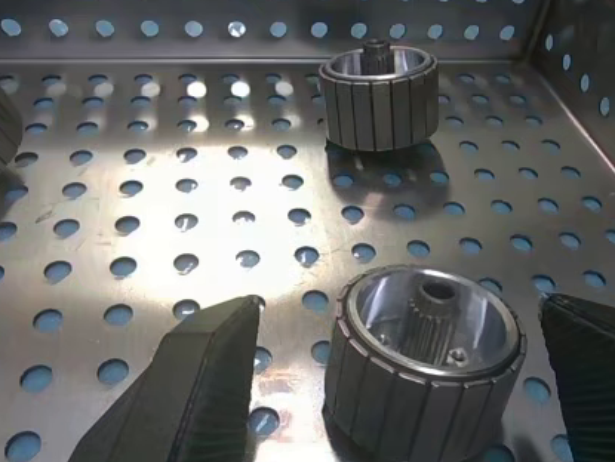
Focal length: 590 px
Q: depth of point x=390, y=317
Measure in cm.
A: The range from the camera to point x=390, y=317 is 11.5 centimetres.
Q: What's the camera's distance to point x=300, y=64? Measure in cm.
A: Seen from the camera, point x=300, y=64 lies at a depth of 22.1 centimetres.
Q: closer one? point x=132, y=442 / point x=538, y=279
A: Comparing point x=132, y=442 and point x=538, y=279, the smaller distance from the camera belongs to point x=132, y=442.
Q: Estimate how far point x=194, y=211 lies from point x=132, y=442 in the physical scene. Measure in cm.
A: Measured point to point, point x=132, y=442 and point x=194, y=211 are 10.1 centimetres apart.
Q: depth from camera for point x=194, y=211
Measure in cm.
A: The range from the camera to point x=194, y=211 is 16.1 centimetres.
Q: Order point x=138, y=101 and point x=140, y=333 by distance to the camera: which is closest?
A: Of the two, point x=138, y=101 and point x=140, y=333, the one nearest the camera is point x=140, y=333.
